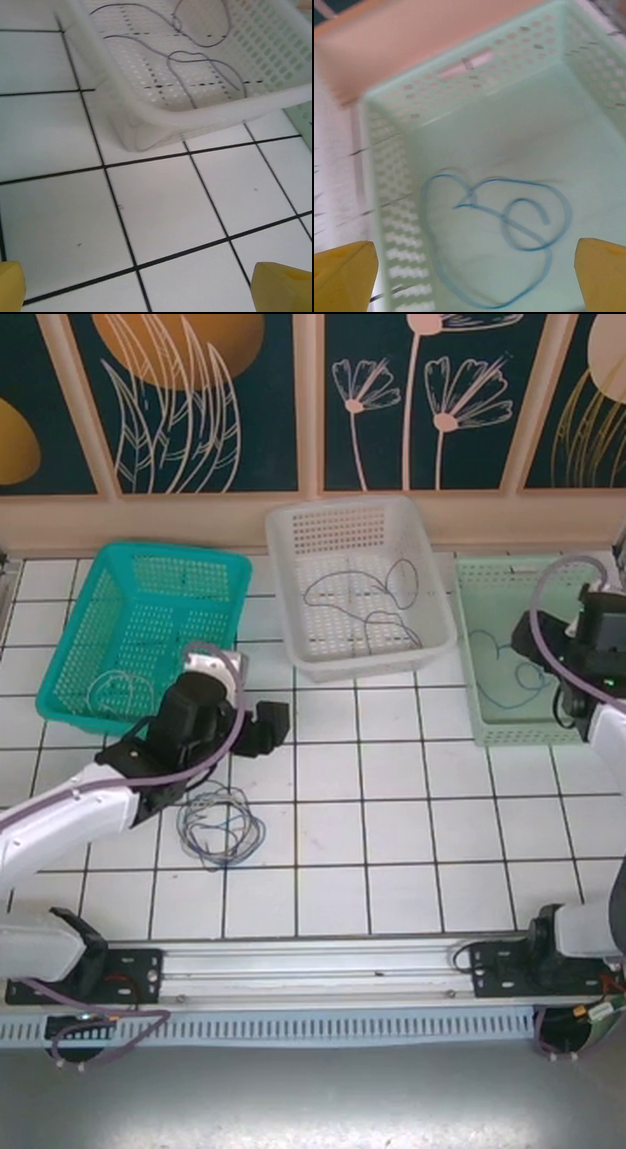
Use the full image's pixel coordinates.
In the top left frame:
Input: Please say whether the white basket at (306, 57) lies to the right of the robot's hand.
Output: Yep
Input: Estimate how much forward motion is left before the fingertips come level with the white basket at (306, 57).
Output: Close to 27.3 centimeters.
